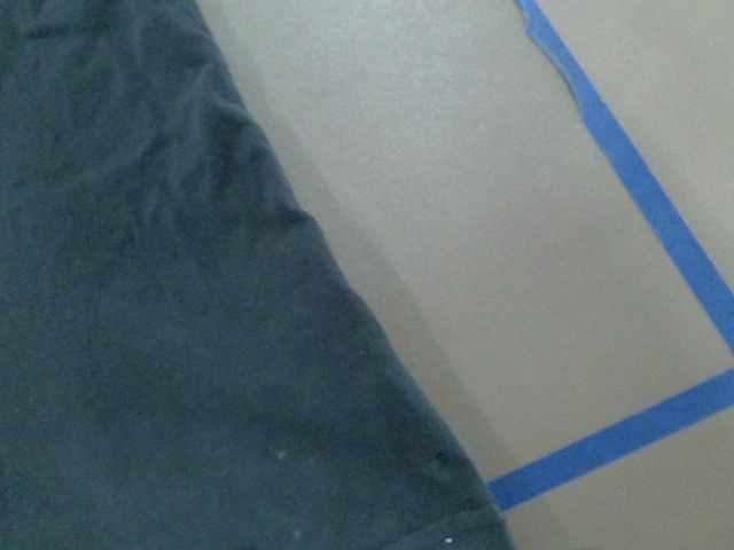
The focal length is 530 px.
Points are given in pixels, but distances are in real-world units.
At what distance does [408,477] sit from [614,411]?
0.231 ft

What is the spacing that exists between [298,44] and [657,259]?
0.532 ft

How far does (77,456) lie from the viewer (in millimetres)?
204

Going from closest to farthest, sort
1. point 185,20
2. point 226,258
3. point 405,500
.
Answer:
1. point 405,500
2. point 226,258
3. point 185,20

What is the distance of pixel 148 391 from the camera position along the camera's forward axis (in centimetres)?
20.3

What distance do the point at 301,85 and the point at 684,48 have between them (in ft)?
0.472

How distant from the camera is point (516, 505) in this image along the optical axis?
0.569ft

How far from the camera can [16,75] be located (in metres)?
0.243

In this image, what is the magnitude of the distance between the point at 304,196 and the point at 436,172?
0.052m

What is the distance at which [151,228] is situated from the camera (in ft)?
0.704

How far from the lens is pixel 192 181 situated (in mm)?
214

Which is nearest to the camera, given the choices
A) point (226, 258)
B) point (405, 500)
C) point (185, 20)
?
point (405, 500)

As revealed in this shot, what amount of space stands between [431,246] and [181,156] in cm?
11.0

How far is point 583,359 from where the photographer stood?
0.177 m

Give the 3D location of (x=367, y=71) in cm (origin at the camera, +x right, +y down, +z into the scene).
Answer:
(0.0, -8.1, 21.3)

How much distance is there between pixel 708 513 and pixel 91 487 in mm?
213

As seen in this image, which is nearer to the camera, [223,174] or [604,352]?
[604,352]

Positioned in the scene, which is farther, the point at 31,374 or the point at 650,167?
the point at 31,374

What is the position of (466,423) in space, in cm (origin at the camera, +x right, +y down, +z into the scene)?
(3.3, 5.1, 18.1)

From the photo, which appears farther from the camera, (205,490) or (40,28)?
(40,28)

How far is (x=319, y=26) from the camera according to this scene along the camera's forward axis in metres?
0.222

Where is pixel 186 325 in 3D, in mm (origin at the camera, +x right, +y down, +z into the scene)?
(-70, 20, 204)

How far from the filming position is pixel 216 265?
0.675 ft
